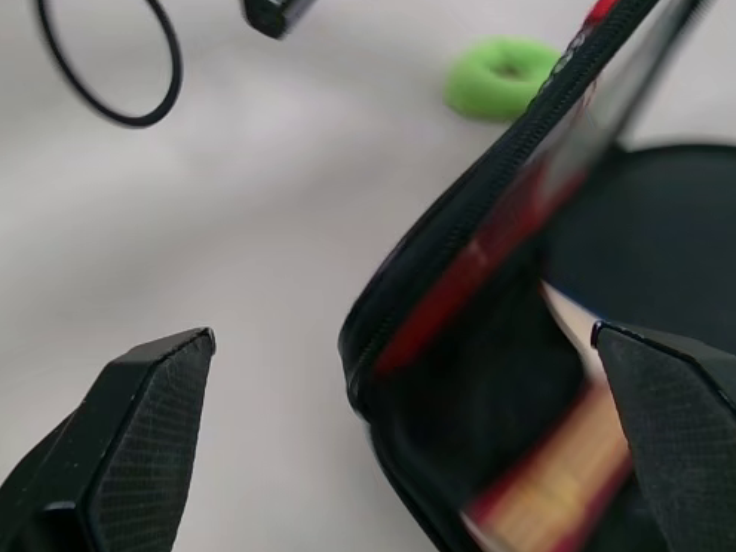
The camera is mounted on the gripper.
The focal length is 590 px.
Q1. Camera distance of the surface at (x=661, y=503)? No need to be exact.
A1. 9 centimetres

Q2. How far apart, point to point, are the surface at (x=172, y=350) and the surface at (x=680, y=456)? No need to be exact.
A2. 7 centimetres

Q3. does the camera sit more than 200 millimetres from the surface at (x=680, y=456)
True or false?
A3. False

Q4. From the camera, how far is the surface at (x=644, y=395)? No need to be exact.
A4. 9 centimetres

